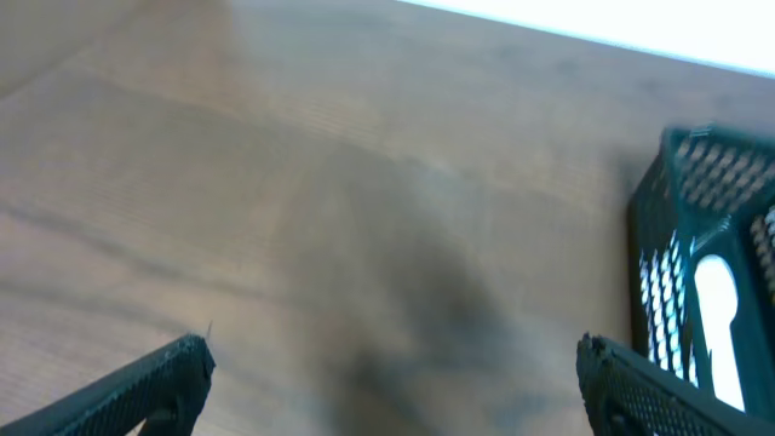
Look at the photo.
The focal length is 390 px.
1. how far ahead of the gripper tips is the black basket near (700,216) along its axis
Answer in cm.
About 27.4 cm along the axis.
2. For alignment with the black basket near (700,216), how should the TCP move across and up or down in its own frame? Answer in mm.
Go 304 mm right and 93 mm down.
